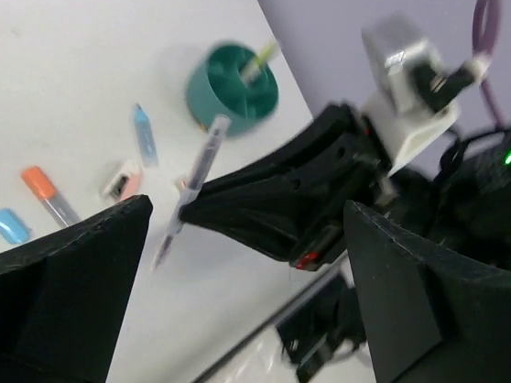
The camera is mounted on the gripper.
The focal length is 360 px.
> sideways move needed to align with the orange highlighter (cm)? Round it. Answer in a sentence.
In the left-right direction, the orange highlighter is displaced from the claw by 28 cm to the left.
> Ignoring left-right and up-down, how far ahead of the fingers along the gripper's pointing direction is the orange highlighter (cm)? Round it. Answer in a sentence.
Looking down the gripper's axis, the fingertips are behind the orange highlighter by 19 cm.
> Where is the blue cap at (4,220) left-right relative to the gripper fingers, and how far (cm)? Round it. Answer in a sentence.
Centering the tool tip on the blue cap at (4,220) calls for a sideways translation of 29 cm to the left.
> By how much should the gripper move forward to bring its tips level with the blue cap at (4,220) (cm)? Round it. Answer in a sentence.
The approach-axis offset between the TCP and the blue cap at (4,220) is 13 cm.
